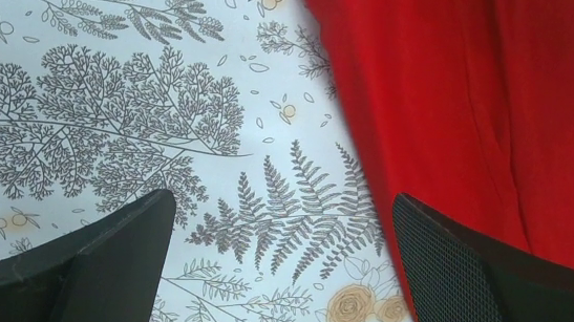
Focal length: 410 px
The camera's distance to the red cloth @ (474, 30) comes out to 26.0 cm.
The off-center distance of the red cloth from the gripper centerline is 12.2 cm right.
